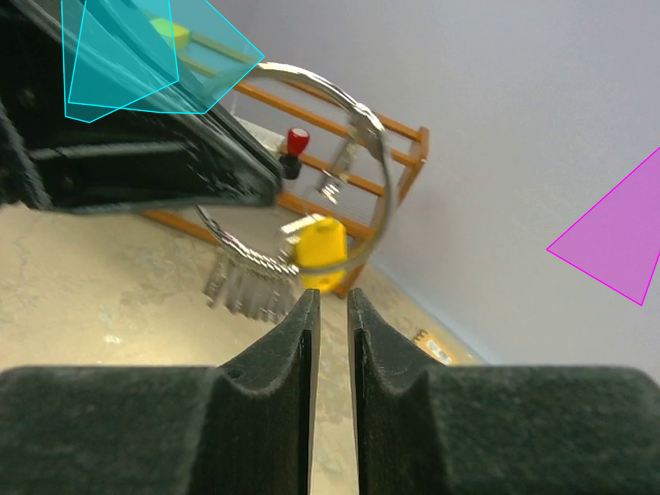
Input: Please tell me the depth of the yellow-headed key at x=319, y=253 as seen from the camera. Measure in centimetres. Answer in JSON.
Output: {"value_cm": 16.8}
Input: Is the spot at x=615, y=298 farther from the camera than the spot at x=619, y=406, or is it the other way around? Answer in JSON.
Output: {"value": "spot at x=615, y=298"}
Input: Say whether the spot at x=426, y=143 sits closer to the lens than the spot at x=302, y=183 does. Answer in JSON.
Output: {"value": true}
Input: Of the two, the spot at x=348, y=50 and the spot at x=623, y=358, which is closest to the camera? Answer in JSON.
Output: {"value": "spot at x=623, y=358"}
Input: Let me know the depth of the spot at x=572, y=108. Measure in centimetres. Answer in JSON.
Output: {"value_cm": 54.8}
